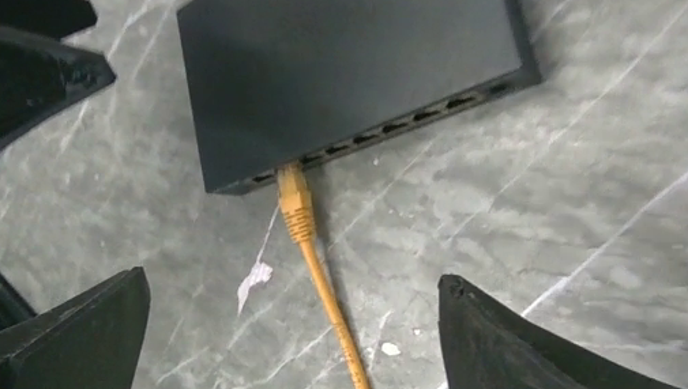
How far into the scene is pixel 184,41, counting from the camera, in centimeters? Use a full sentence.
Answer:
Measured from the camera, pixel 184,41 is 30.0 cm away.
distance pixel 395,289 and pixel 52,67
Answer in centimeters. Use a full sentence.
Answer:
In the real scene, pixel 395,289 and pixel 52,67 are separated by 16.0 cm, point to point.
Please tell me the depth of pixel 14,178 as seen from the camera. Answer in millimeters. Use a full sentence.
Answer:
Along the camera's viewing axis, pixel 14,178 is 438 mm out.
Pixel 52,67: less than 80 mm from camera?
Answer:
Nope.
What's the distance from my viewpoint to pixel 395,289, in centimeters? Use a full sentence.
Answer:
The distance from the camera to pixel 395,289 is 25.6 cm.
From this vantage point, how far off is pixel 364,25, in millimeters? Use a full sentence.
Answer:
Pixel 364,25 sits 241 mm from the camera.
